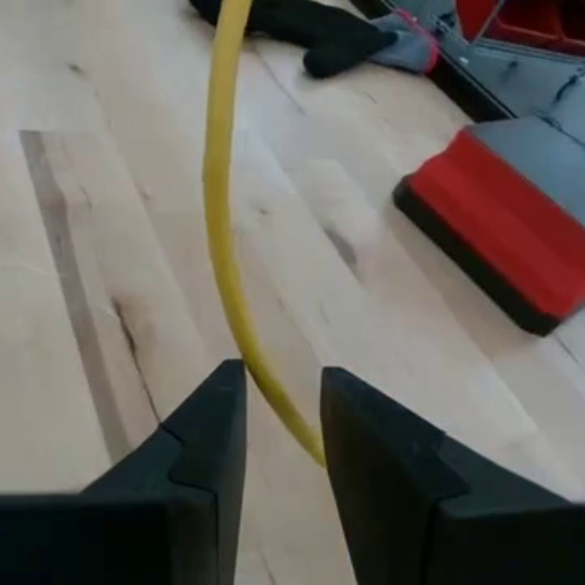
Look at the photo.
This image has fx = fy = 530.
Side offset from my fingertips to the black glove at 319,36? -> Right: 5.3 centimetres.
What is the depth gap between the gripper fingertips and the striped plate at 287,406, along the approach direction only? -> I can't tell, because I don't see any striped plate.
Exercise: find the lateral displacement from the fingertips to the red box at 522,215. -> Right: 13.0 centimetres.
